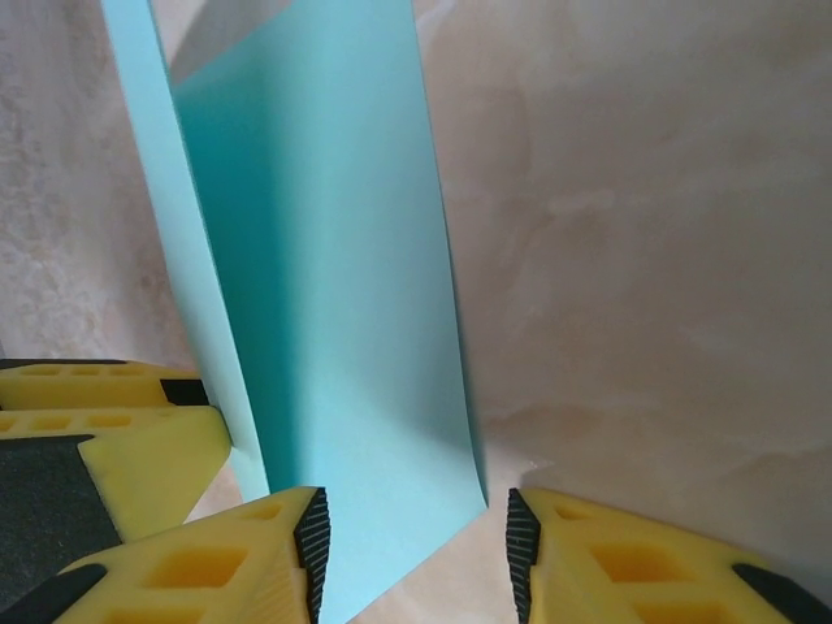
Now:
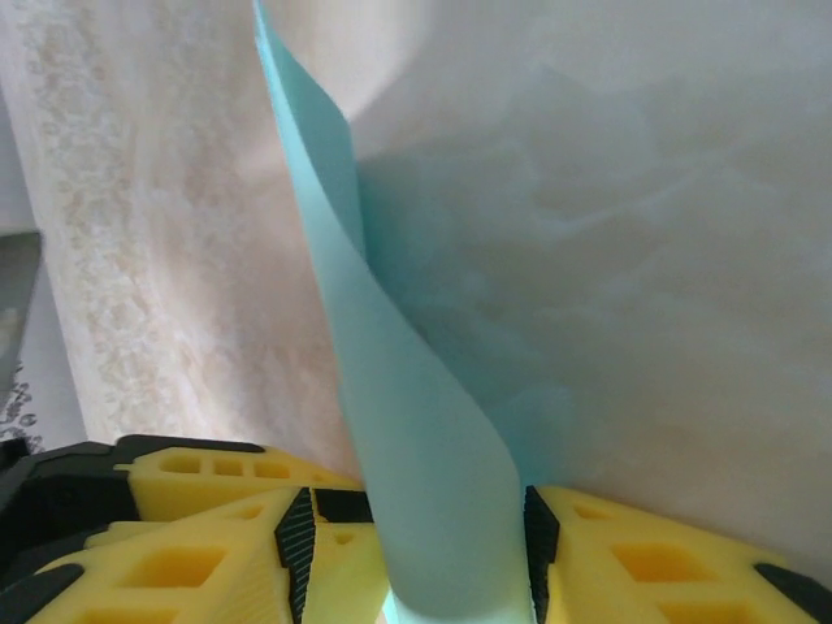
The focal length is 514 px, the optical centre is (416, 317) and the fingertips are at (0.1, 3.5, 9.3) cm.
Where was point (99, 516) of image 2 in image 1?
out of view
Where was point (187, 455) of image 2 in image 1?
[50, 367]
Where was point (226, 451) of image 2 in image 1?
[88, 364]
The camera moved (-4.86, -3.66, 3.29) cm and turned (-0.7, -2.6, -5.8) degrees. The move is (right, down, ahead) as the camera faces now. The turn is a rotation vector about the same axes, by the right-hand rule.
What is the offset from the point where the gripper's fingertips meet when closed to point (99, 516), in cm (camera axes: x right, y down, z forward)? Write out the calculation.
Same point in image 1: out of view, so can't triangulate
Depth ≈ 12.2 cm
Right of the camera = (x - centre x) · depth / focal length = (99 - 416) · 12.2 / 514 = -7.5 cm
Down from the camera = (y - centre y) · depth / focal length = (516 - 317) · 12.2 / 514 = 4.7 cm
Offset = (right, down, depth) - fingertips = (-7.5, 4.7, 12.2) - (0.1, 3.5, 9.3) = (-7.6, 1.2, 2.9) cm
If I closed now, would that point be between the fingertips? no
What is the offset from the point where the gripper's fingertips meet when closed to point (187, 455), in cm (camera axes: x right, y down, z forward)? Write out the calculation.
Same point in image 1: (50, 367)
Lens distortion: small
Without the rotation = (50, 367) rotated by (0.7, 2.6, 5.8) degrees = (82, 324)
Shift in y = 324 - 455 = -131 px
Pixels from centre = 324 - 317 = 7 px
Depth = (focal length · move down - pixels from centre · move ahead) / shift = (514 · (-3.66) - 7 · 3.29) / (-131) = (-1881.24 - 23.03) / (-131) = -1904.27 / (-131) = 14.5 cm
Right of the camera = (x - centre x) · depth / focal length = (187 - 416) · 14.5 / 514 = -6.5 cm
Down from the camera = (y - centre y) · depth / focal length = (455 - 317) · 14.5 / 514 = 3.9 cm
Offset = (right, down, depth) - fingertips = (-6.5, 3.9, 14.5) - (0.1, 3.5, 9.3) = (-6.6, 0.4, 5.2) cm
If I closed now, would that point be between the fingertips? no
